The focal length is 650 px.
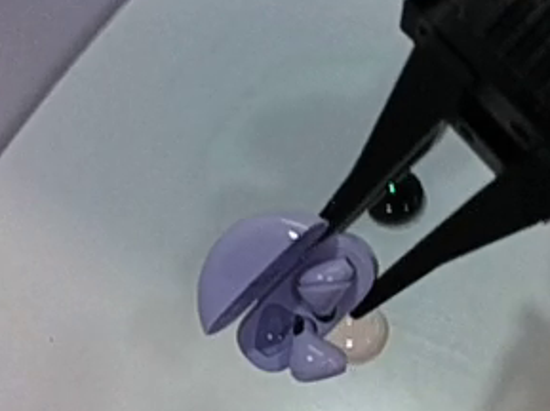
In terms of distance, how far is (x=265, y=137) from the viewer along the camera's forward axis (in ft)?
1.954

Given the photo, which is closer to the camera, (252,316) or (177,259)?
(252,316)

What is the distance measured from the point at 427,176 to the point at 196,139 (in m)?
0.221

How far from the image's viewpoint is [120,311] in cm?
54.4

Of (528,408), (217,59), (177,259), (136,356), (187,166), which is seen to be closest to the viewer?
(528,408)

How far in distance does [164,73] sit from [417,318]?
37.3cm

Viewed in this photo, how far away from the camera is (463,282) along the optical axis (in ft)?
1.579

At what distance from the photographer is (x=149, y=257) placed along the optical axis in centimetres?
56.3

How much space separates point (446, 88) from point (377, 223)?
350mm

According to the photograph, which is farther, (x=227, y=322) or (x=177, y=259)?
(x=177, y=259)

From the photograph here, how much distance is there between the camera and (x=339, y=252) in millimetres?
182

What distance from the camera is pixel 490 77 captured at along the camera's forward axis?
0.173 m

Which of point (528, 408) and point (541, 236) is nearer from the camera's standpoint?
point (528, 408)

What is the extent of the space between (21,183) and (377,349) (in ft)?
1.326

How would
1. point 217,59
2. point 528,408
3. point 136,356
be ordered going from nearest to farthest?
point 528,408 < point 136,356 < point 217,59

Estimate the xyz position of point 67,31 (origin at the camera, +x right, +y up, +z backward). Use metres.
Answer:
(-0.243, 0.198, -0.710)

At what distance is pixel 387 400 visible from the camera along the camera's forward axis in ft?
1.483

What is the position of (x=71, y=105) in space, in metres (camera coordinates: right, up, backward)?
(-0.224, 0.108, -0.684)

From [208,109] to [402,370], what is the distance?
31.6cm

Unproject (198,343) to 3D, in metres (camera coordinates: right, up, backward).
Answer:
(-0.062, -0.109, -0.510)

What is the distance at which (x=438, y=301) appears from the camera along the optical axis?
1.571 feet

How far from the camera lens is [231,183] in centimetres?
57.9

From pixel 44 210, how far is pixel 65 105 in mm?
131
